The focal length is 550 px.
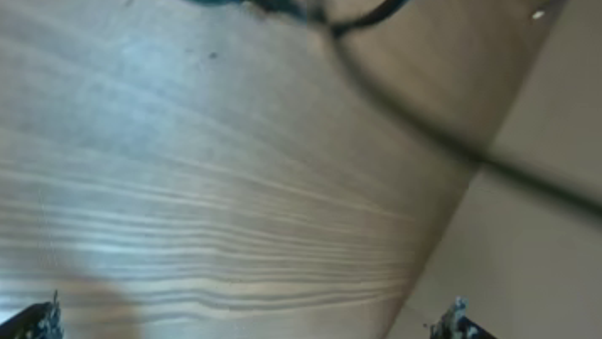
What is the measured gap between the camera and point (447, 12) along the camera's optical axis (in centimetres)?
60.8

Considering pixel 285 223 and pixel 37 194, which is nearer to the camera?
pixel 37 194

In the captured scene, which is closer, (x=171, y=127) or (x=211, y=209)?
(x=171, y=127)

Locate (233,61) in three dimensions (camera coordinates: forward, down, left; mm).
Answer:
(392, -78, 50)

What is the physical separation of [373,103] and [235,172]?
0.631 feet

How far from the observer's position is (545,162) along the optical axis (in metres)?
0.890

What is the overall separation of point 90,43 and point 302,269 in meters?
0.388

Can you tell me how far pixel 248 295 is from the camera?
55.7cm

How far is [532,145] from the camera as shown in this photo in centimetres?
90.2

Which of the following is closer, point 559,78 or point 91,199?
point 91,199

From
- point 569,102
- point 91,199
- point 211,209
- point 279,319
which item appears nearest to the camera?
point 91,199

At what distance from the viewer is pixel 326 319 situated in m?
0.736

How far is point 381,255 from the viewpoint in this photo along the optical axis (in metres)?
0.779

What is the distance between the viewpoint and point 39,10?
26.8 cm

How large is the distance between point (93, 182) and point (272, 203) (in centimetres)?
20.2

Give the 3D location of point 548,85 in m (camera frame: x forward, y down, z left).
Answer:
(0.902, -0.136, -0.394)

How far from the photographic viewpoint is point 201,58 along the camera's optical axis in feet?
1.208

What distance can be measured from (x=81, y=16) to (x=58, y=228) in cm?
13.8

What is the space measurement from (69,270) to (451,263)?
27.91 inches

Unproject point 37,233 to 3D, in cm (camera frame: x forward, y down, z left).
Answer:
(33.1, 4.0, 16.5)

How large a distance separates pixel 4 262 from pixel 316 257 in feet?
1.207

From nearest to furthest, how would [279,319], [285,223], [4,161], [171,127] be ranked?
[4,161] → [171,127] → [285,223] → [279,319]

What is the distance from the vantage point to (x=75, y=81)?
0.303 m
